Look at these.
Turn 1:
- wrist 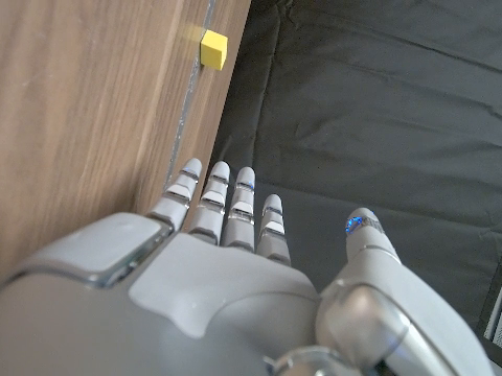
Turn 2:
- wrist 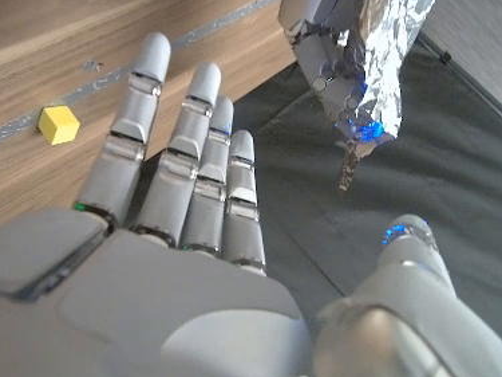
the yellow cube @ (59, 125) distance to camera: 28.8 centimeters.
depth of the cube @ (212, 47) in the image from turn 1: 27.3 centimeters.
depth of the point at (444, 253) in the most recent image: 74.5 centimeters.
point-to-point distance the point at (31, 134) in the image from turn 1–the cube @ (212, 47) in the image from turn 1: 21.9 centimeters.
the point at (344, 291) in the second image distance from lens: 63.5 centimeters.
